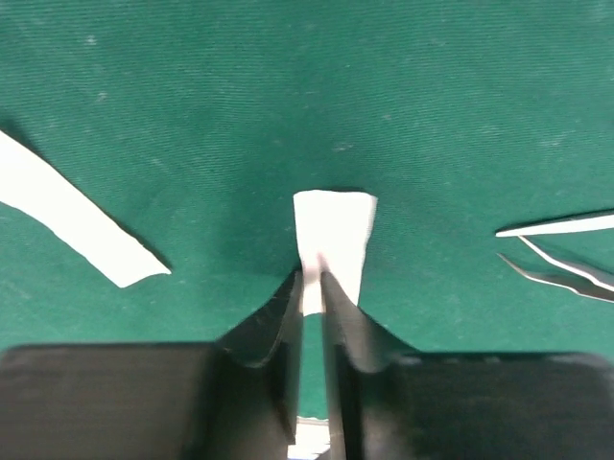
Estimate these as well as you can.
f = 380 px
- the spot at x=298, y=57 distance to camera (cm): 8.8
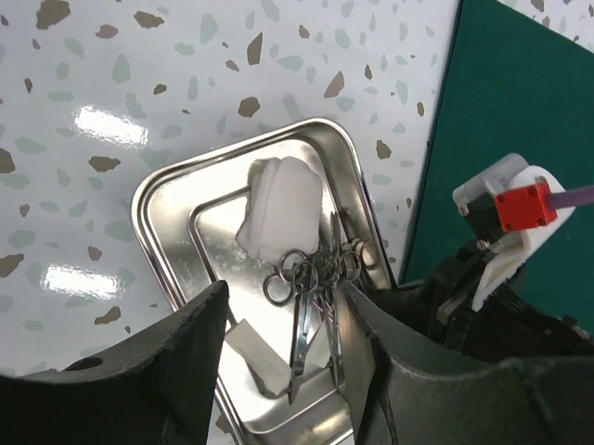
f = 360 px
- the spot at x=143, y=316 distance to camera (cm): 27.5
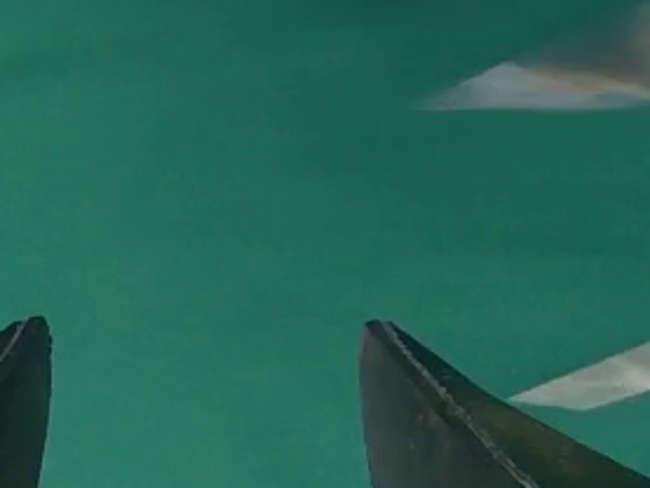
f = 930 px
- the spot at x=165, y=451 distance to camera (cm): 28.0
